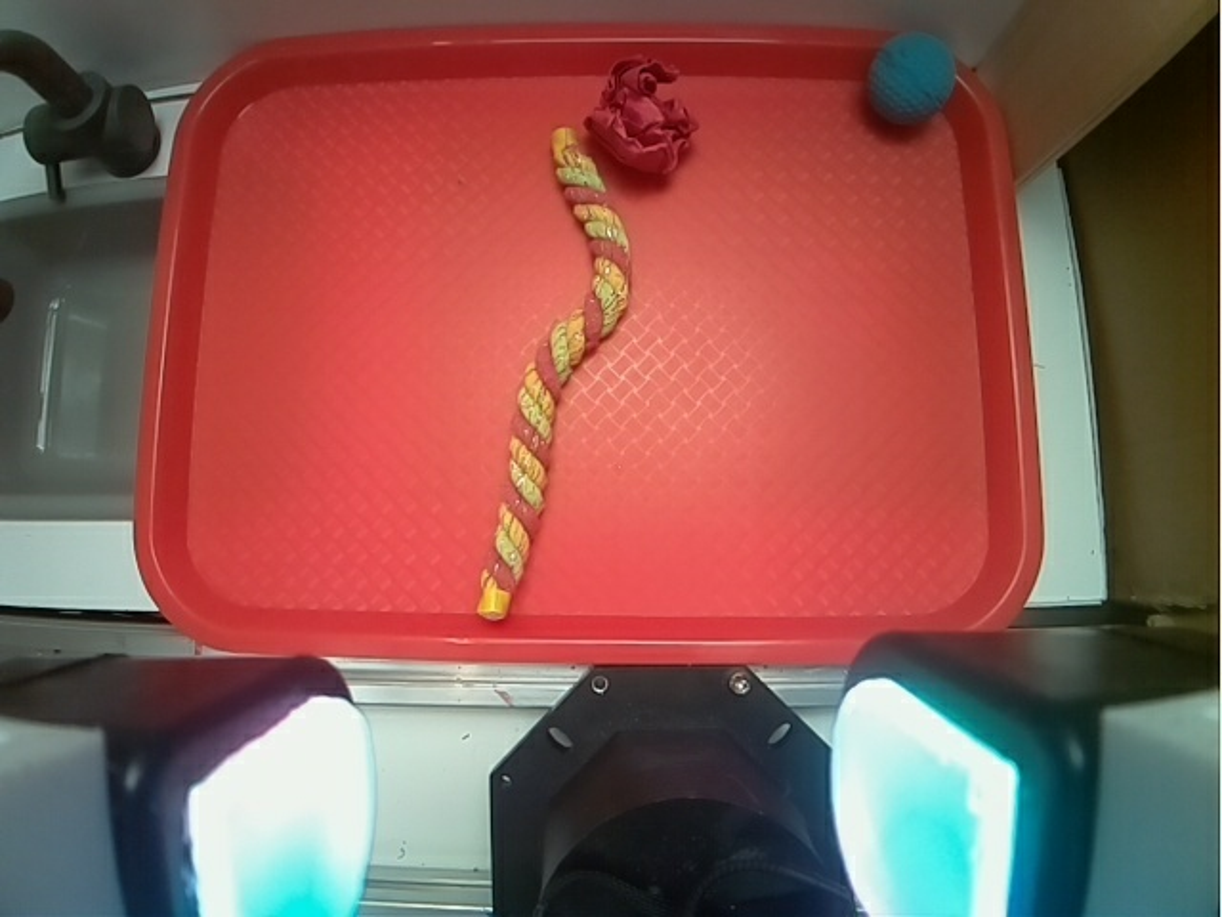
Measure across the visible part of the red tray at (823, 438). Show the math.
Real span: about 40.2 cm
Edges: (149, 344), (1028, 344)
Apparent span = 1028 - 149 = 879 px
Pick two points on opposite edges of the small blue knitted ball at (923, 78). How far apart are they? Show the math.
Real span: about 3.9 cm
Edges: (869, 78), (955, 78)
Apparent span = 955 - 869 = 86 px
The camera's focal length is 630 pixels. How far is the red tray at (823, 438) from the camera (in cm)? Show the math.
Distance = focal length * real span / apparent span = 630 * 40.2 / 879 = 28.8 cm
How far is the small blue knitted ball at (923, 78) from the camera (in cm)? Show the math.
Distance = focal length * real span / apparent span = 630 * 3.9 / 86 = 28.6 cm
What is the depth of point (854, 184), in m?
0.292
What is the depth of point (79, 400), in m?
0.291
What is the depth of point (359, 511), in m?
0.282
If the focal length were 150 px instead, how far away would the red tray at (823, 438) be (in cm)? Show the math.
Distance = focal length * real span / apparent span = 150 * 40.2 / 879 = 6.9 cm
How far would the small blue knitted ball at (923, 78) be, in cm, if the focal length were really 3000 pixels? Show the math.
Distance = focal length * real span / apparent span = 3000 * 3.9 / 86 = 136.0 cm
